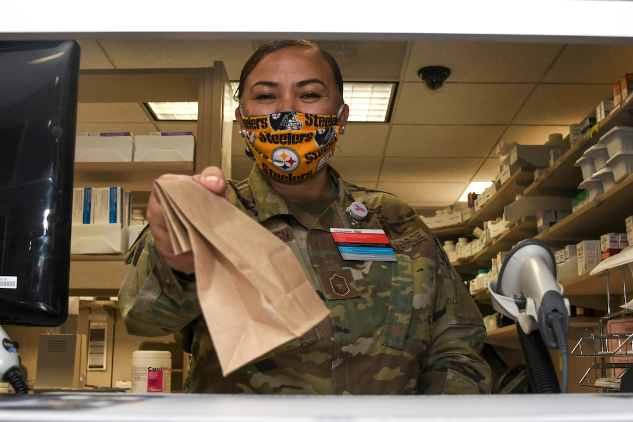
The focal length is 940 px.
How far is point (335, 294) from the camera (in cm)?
158.7
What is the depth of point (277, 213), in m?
1.639
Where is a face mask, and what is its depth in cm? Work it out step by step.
Location: (290, 143)
Edges: (246, 144), (337, 139)
Size in pixels = √((337 − 246)² + (144 − 139)²) = 91 px
Actual size ≈ 16.0 cm
Depth = focal length × actual size / size in pixels = 940 × 16.0 / 91 = 165.3 cm
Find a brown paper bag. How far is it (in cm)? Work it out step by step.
Location: (238, 274)
Edges: (176, 181), (284, 341)
Size in pixels = √((284 − 176)² + (341 − 181)²) = 193 px
Actual size ≈ 24.6 cm
Depth = focal length × actual size / size in pixels = 940 × 24.6 / 193 = 119.8 cm
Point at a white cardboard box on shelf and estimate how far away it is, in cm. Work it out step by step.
Location: (533, 206)
Edges: (503, 212), (571, 199)
Size in pixels = √((571 − 503)² + (212 − 199)²) = 69 px
Actual size ≈ 24.4 cm
Depth = focal length × actual size / size in pixels = 940 × 24.4 / 69 = 332.4 cm
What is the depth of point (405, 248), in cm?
165.9
